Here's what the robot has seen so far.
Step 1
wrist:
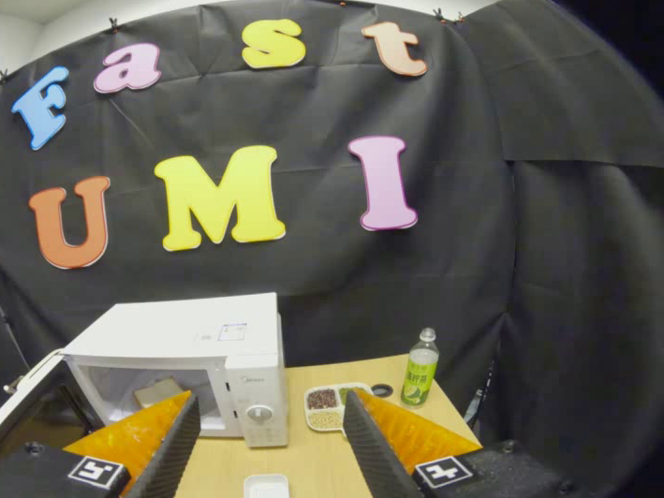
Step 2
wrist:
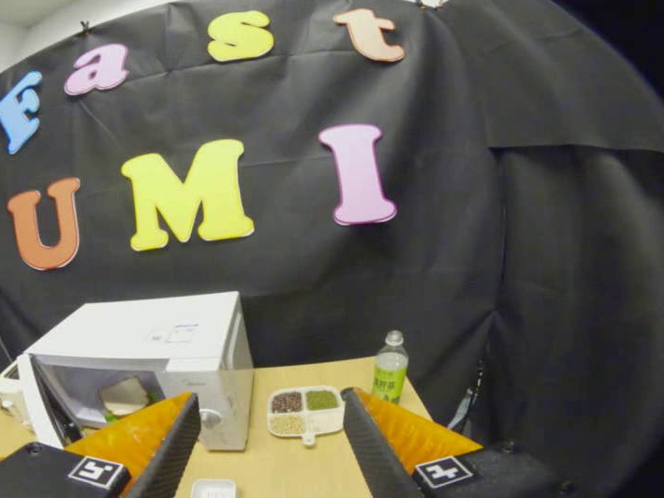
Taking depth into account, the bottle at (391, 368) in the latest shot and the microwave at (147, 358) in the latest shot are 40 cm apart.
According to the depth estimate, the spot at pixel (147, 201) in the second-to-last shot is 73 cm from the camera.
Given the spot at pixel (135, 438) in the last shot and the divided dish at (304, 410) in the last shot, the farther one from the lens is the divided dish at (304, 410) in the last shot.
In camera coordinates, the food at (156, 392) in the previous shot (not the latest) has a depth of 50 cm.
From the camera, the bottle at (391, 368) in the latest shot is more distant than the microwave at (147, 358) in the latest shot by 13 cm.
